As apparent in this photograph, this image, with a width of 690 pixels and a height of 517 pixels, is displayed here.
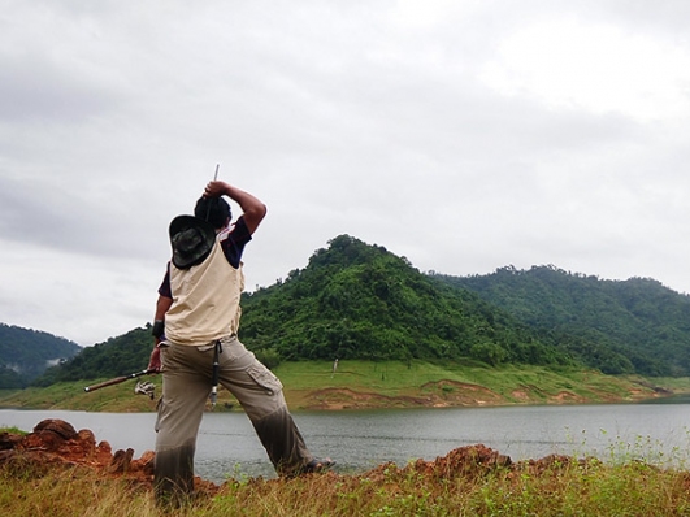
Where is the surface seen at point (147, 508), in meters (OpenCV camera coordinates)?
(-1.28, 1.68, 4.84)

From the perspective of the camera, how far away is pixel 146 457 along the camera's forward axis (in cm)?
819

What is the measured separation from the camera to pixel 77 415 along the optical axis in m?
63.4

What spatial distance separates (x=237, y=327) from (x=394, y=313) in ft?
209

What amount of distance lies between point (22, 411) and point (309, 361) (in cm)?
3485

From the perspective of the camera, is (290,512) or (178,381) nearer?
(290,512)

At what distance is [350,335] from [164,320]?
51.3m

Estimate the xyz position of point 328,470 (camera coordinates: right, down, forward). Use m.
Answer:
(-0.12, 1.91, 6.19)

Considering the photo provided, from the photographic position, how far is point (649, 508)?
414cm

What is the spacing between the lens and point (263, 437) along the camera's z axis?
5.87 meters

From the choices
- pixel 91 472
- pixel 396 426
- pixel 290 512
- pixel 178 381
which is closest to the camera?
pixel 290 512

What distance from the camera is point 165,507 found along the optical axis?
212 inches

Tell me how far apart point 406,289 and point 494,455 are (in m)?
65.3

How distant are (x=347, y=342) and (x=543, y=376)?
32759mm

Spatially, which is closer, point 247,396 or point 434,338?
point 247,396

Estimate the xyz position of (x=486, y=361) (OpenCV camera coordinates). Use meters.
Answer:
(15.91, 11.61, 73.15)

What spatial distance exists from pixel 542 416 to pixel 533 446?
2576cm

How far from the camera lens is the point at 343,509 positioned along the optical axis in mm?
5041

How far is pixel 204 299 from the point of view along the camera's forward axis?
539 cm

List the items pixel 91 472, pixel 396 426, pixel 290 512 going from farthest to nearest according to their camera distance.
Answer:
pixel 396 426
pixel 91 472
pixel 290 512

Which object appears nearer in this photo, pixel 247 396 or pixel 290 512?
pixel 290 512

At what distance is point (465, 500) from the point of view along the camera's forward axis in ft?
15.9

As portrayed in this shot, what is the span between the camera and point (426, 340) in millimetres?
69404
